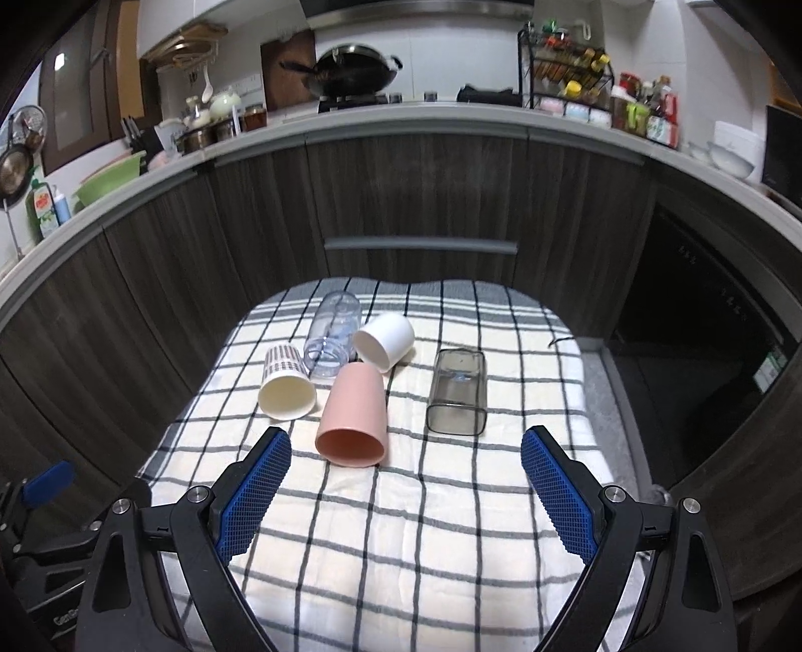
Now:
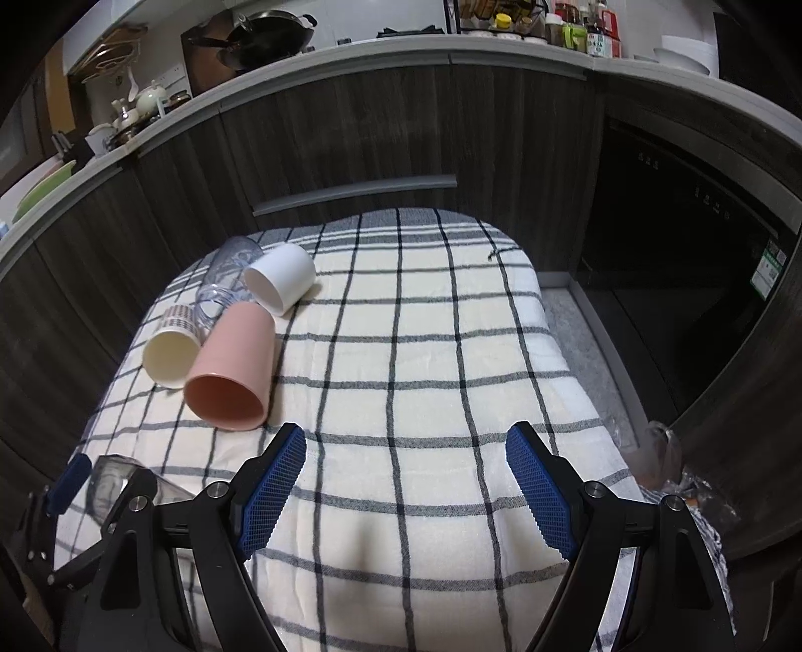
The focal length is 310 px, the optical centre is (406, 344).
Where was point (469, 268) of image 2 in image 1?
[533, 353]
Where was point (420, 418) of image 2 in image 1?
[495, 471]
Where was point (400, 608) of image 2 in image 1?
[472, 597]
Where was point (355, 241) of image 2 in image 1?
[439, 310]
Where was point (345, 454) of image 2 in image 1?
[441, 490]
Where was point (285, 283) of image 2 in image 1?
[394, 349]
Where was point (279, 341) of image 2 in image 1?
[384, 396]
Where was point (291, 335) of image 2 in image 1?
[392, 391]
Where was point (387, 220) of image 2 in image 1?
[465, 293]
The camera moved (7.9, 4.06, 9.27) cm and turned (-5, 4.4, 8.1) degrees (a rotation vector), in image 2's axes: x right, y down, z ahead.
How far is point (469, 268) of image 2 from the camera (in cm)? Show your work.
Match in image 1: (533, 353)
Lens distortion: too large to triangulate
Depth by eye ≈ 35.6 cm
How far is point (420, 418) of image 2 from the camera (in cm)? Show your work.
Match in image 1: (495, 471)
Lens distortion: too large to triangulate
Depth by eye ≈ 23.4 cm
